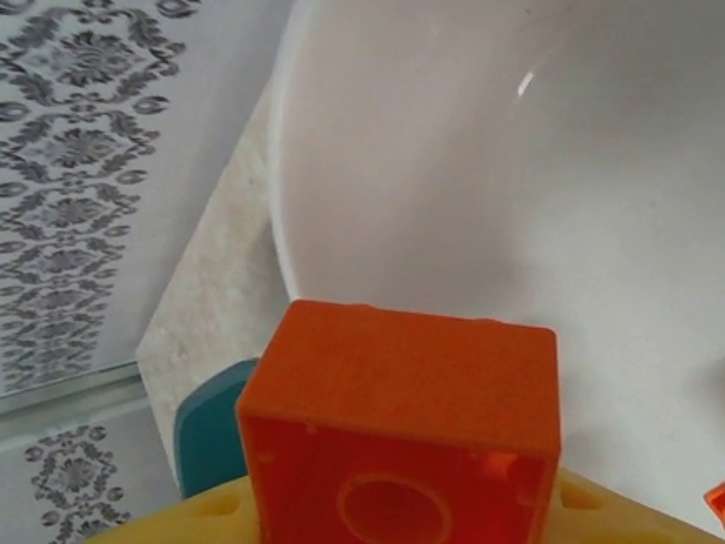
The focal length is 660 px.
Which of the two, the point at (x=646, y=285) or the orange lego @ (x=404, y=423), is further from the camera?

the point at (x=646, y=285)

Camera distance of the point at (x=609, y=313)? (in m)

0.154m

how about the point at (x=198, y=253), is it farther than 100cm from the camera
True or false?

false

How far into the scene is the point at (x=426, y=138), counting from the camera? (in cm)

15.2cm

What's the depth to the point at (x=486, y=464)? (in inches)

2.5in

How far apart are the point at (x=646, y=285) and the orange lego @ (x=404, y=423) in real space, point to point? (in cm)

10.1cm

